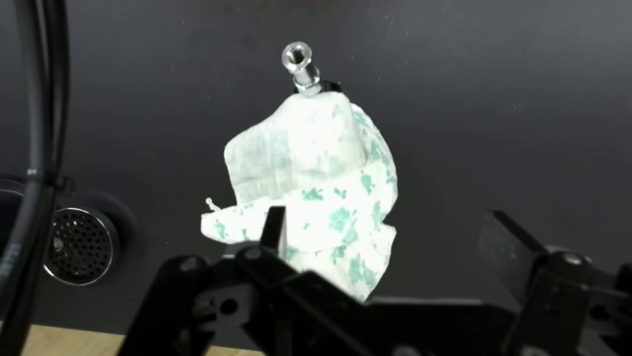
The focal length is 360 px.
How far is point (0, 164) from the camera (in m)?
0.436
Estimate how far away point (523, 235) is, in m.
0.133
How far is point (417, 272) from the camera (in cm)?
43.9
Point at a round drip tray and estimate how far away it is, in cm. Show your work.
Location: (84, 243)
Endpoints: (76, 285), (90, 208)
Apparent size = √((90 - 76)² + (285 - 208)²) = 78 px
Actual size ≈ 9.3 cm
Depth = focal length × actual size / apparent size = 360 × 9.3 / 78 = 42.9 cm
